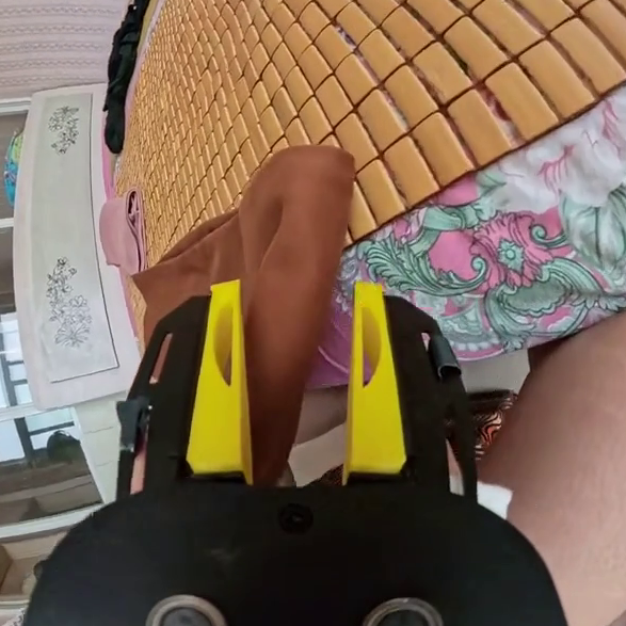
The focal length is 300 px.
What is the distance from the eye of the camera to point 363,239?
185mm

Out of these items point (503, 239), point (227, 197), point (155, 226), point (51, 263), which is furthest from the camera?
point (51, 263)

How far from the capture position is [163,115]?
1.464 feet

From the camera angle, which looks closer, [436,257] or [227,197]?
[436,257]

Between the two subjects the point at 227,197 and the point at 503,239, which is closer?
the point at 503,239

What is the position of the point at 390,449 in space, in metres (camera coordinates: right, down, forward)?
(0.018, 0.032, 0.065)

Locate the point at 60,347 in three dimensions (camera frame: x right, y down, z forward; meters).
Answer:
(-1.016, 0.165, 0.942)

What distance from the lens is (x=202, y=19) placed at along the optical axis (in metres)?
0.286

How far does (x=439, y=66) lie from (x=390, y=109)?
3.8 cm

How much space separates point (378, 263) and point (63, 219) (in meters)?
1.491

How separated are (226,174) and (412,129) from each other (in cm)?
22.8

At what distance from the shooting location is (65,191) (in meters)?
1.035

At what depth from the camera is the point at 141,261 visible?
0.659 metres

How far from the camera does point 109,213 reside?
72.0cm

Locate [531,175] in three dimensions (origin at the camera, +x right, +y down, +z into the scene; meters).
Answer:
(0.100, -0.059, 0.104)

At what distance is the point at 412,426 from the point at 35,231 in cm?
157.6

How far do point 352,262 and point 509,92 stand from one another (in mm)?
136

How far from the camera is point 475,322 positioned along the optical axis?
15.3 centimetres

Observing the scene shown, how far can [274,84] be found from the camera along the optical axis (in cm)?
20.7

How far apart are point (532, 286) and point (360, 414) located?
11.3 cm

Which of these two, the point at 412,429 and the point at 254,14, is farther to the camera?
the point at 254,14

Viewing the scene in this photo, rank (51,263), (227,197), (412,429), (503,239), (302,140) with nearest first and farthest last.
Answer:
(412,429)
(503,239)
(302,140)
(227,197)
(51,263)

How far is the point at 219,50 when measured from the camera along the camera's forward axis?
0.272m
